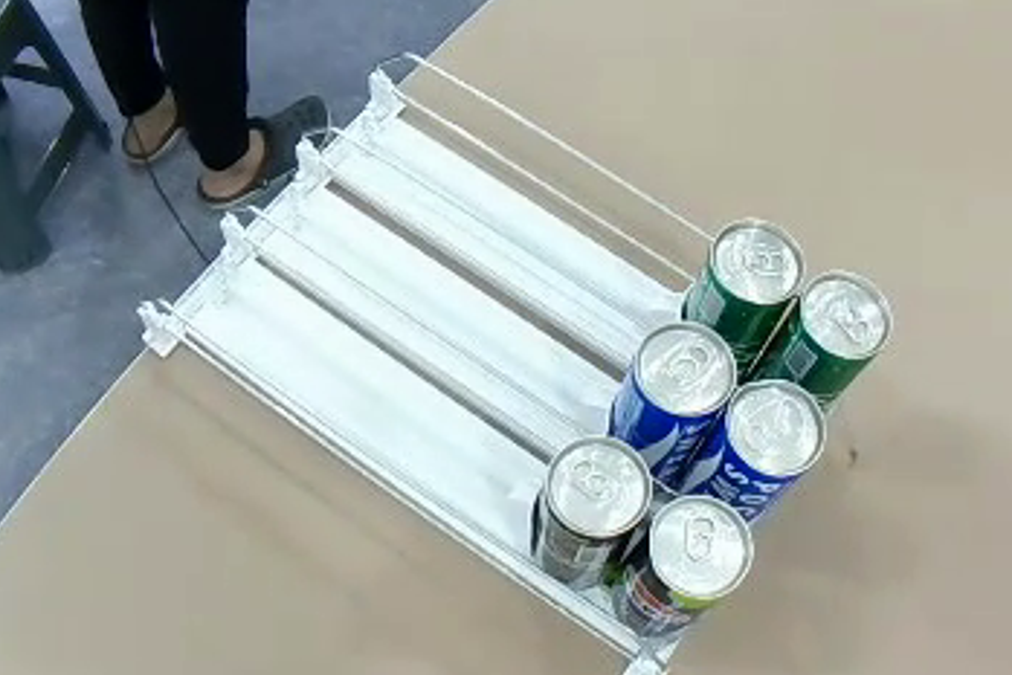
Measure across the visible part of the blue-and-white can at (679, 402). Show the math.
Actual span: about 4.8 cm
Edge pixels: (629, 370), (712, 423)
Apparent span = sqrt((712 - 629)^2 + (423 - 370)^2) = 98 px
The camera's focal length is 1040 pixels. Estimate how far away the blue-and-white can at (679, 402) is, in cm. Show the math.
Distance = focal length * actual span / apparent span = 1040 * 4.8 / 98 = 50.9 cm
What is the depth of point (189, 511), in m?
0.590
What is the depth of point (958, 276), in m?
0.730
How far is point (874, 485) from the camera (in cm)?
66.1
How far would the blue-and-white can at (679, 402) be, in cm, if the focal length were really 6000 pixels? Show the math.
Distance = focal length * actual span / apparent span = 6000 * 4.8 / 98 = 293.9 cm
